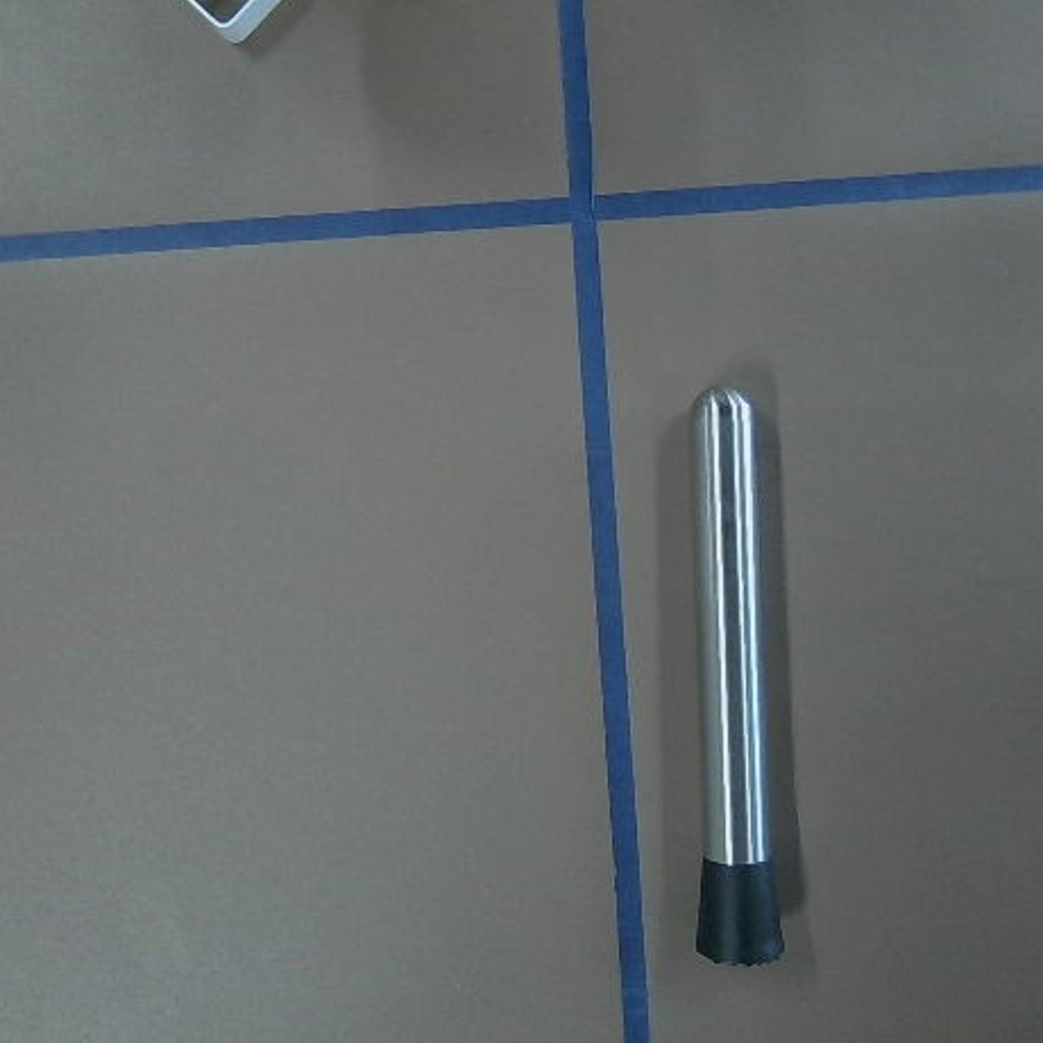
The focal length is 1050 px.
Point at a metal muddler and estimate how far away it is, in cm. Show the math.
Location: (738, 930)
Edges: (735, 390), (740, 962)
Size in pixels = sqrt((740 - 735)^2 + (962 - 390)^2) = 572 px
Physical size ≈ 20.7 cm
Distance from the camera = focal length * physical size / size in pixels = 1050 * 20.7 / 572 = 38.0 cm
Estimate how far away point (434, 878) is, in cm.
40.6
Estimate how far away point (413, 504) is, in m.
0.405
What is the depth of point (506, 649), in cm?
40.5
